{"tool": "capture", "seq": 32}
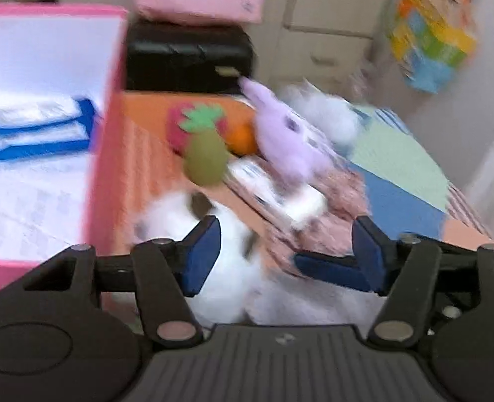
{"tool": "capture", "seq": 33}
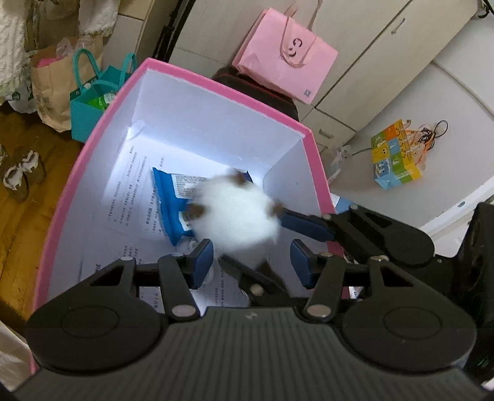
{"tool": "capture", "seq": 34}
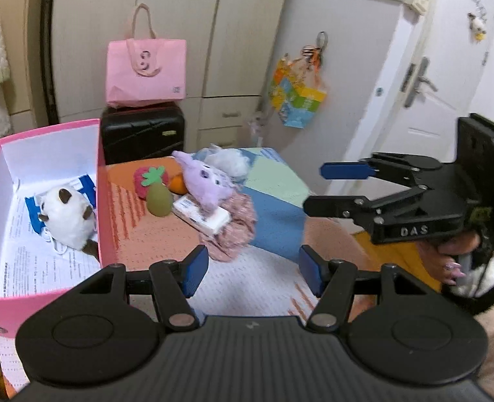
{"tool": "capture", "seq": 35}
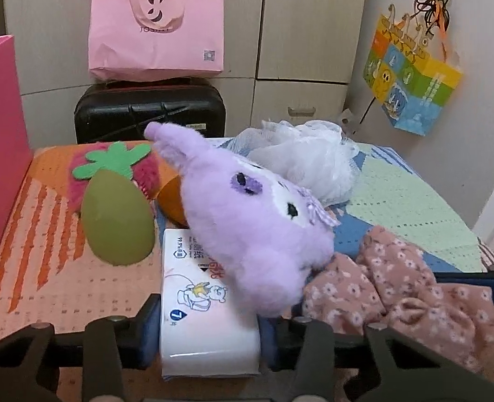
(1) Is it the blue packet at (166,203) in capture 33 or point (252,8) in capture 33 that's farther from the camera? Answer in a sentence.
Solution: My answer is point (252,8) in capture 33.
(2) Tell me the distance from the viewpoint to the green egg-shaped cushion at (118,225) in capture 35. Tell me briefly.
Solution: 17.0 centimeters, roughly.
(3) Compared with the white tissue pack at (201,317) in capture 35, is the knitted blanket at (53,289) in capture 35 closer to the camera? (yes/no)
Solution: no
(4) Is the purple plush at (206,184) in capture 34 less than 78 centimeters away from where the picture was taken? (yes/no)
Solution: yes
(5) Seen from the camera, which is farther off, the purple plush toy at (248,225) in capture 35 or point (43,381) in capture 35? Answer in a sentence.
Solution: The purple plush toy at (248,225) in capture 35 sits farther back.
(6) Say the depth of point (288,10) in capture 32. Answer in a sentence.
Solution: Point (288,10) in capture 32 sits about 102.9 centimeters away.
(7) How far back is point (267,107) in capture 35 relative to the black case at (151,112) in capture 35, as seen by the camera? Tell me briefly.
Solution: Roughly 34.6 centimeters.
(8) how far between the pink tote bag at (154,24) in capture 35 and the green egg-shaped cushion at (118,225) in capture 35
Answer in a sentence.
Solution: The distance is about 70.0 centimeters.
